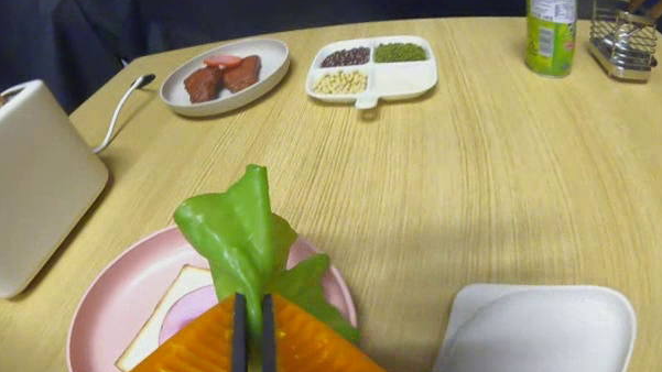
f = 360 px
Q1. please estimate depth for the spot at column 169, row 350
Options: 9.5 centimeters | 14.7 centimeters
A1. 9.5 centimeters

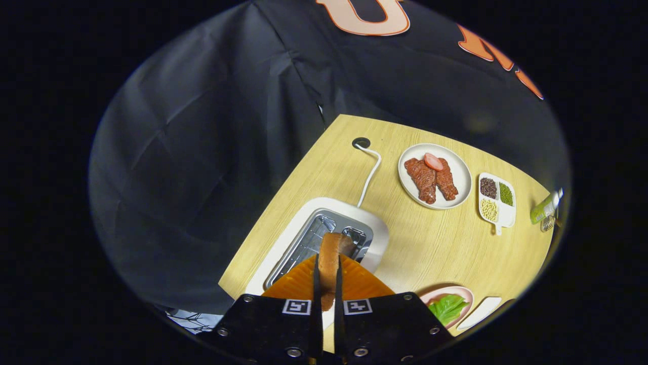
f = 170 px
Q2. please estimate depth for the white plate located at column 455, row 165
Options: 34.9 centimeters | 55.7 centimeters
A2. 34.9 centimeters

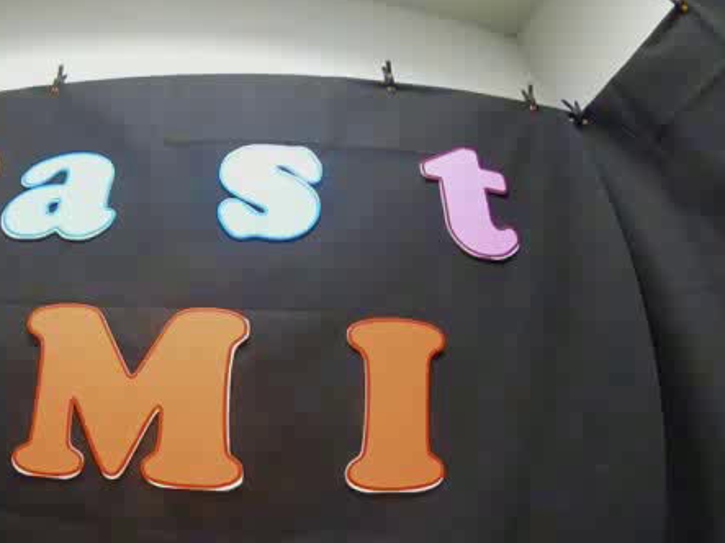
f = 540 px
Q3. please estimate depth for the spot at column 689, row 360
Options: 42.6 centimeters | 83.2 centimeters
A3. 83.2 centimeters

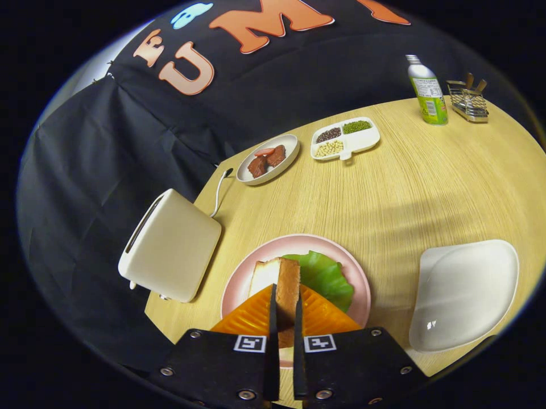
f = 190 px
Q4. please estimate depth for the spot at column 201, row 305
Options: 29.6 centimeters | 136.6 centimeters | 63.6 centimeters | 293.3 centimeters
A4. 29.6 centimeters

